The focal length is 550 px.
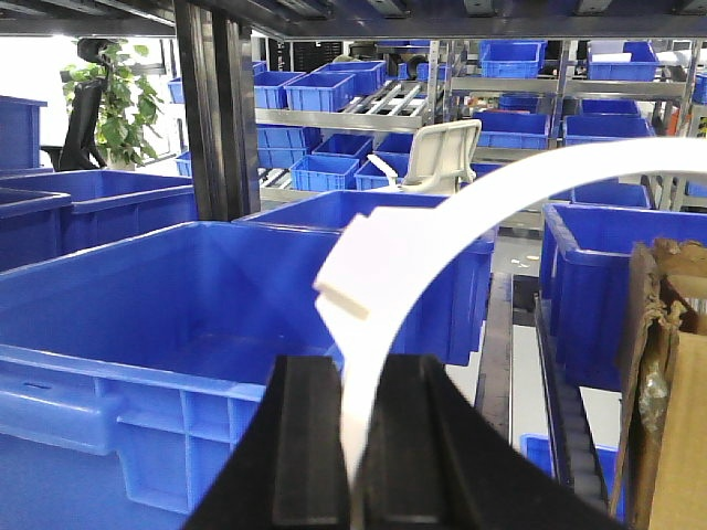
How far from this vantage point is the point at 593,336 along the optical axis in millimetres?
643

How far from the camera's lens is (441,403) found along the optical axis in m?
0.097

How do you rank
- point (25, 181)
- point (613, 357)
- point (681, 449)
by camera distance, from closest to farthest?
point (681, 449) < point (613, 357) < point (25, 181)

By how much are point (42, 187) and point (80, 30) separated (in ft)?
1.023

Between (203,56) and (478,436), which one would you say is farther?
(203,56)

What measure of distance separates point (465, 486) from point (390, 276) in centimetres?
4.0

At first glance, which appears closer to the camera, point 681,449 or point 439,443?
point 439,443

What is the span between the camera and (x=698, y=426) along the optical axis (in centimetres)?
32.1

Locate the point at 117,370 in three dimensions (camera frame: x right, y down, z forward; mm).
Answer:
(-123, 65, 288)

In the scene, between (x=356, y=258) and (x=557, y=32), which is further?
(x=557, y=32)

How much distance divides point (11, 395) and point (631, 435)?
0.384 m

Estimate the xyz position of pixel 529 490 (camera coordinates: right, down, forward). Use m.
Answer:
(0.024, 0.033, 0.074)

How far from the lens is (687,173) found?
4.19 inches

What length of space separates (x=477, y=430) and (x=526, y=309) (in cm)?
105.9

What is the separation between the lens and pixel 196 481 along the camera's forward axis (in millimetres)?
295

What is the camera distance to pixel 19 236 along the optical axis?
703 mm

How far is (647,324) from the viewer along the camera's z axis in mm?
338

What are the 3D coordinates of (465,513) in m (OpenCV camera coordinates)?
(0.015, 0.035, 0.073)

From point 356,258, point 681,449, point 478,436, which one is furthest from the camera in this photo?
point 681,449

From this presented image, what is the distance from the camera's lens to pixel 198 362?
0.670 meters

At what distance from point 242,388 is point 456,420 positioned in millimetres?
200

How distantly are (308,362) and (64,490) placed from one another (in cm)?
29.4

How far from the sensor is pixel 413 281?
0.100 metres
